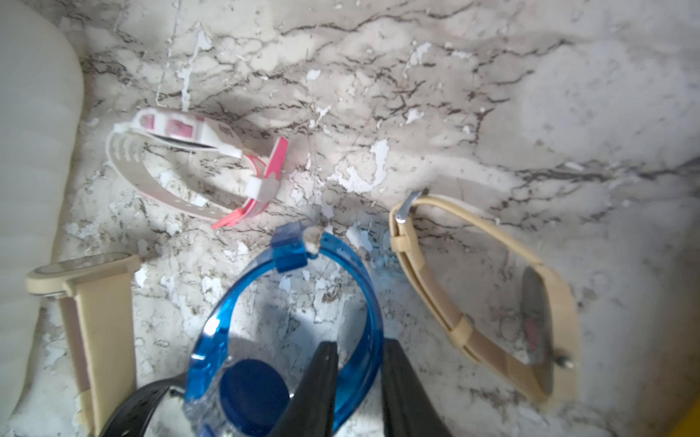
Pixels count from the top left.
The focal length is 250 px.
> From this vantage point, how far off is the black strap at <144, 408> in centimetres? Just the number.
11.3
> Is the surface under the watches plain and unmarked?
No, it's veined and patchy
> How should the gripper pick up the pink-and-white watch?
Gently, by its strap
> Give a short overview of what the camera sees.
Several watches with looped straps, in pink and white, translucent blue and beige, rest on a worn, marble-patterned surface. Two dark gripper fingers reach in from the bottom edge, and part of a dark strap shows at the lower left. A pale rounded object runs along the left side, and something yellow is at the lower right.
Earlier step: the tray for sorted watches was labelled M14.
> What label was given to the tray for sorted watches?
M14
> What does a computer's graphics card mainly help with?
Drawing images on the screen
